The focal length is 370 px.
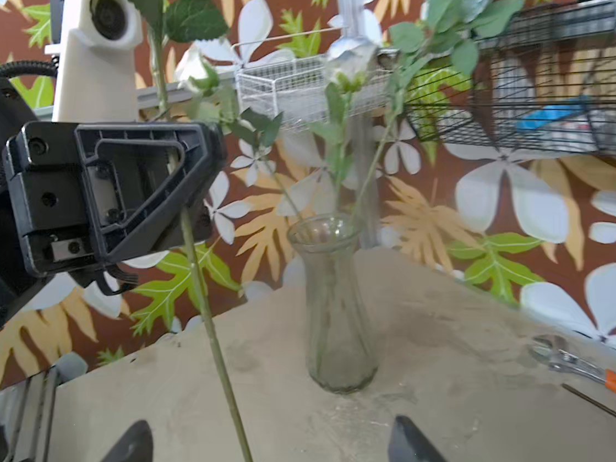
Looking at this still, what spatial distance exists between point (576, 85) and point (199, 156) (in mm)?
532

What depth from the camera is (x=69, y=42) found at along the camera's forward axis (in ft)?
0.592

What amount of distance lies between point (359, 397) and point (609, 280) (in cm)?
36.8

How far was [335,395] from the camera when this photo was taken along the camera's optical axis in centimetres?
51.8

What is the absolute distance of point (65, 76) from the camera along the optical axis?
0.184 m

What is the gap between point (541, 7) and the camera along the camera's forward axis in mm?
482

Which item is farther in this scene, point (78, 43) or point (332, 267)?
point (332, 267)

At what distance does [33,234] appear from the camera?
16.3 cm

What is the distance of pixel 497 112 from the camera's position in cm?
58.9

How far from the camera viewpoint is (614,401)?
0.466 m

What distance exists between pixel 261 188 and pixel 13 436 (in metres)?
0.569

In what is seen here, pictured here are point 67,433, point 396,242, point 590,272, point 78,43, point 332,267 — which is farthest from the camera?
point 396,242

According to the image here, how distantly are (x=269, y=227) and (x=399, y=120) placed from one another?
33.8cm

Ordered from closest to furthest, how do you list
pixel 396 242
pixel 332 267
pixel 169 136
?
1. pixel 169 136
2. pixel 332 267
3. pixel 396 242

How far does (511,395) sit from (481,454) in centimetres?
9.5

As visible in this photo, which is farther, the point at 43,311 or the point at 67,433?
the point at 43,311

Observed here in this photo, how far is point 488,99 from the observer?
0.596 meters

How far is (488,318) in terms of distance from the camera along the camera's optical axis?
62.4 centimetres

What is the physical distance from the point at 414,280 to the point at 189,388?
455mm

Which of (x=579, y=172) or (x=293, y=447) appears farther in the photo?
(x=579, y=172)

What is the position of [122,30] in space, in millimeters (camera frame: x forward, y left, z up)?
(195, 104, 105)

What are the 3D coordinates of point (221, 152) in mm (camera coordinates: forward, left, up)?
(151, 37, 31)

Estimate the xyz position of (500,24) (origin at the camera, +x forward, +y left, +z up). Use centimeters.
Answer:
(44.3, -21.4, 21.7)
